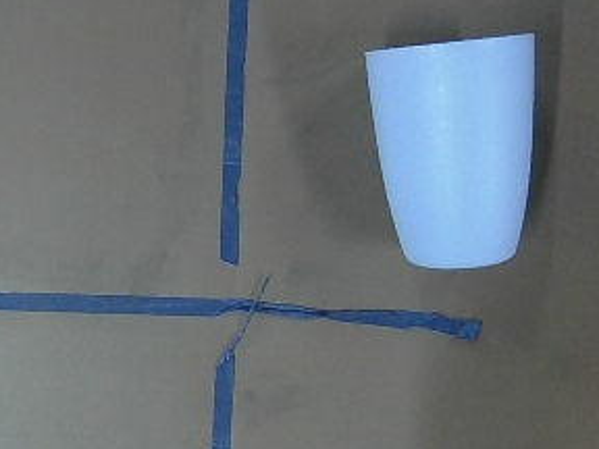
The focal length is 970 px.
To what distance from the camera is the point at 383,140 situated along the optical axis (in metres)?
0.48

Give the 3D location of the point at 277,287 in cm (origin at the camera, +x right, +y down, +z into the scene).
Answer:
(-1.2, 3.4, 51.5)

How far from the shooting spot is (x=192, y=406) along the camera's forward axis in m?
0.51

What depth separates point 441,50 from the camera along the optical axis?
44.7 cm

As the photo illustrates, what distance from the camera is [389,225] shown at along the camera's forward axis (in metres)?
0.52

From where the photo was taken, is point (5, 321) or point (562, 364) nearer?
point (5, 321)

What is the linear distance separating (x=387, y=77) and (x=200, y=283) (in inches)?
5.67

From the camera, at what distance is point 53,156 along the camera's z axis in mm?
496

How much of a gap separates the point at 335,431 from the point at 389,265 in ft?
0.31

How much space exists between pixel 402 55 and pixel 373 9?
0.233 ft

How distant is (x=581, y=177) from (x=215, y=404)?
0.23 m

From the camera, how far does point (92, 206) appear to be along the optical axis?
500mm

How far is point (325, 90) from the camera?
0.52m

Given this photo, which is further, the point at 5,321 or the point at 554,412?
the point at 554,412

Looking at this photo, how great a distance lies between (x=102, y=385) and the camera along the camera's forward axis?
504 millimetres

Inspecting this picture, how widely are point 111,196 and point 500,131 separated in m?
0.20

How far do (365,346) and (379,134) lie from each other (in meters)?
0.12

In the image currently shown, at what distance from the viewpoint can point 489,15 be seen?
52.5 centimetres

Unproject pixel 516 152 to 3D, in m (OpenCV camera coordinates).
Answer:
(0.100, -0.033, 0.468)

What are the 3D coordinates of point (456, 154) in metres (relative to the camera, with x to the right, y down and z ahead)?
(0.071, -0.032, 0.458)
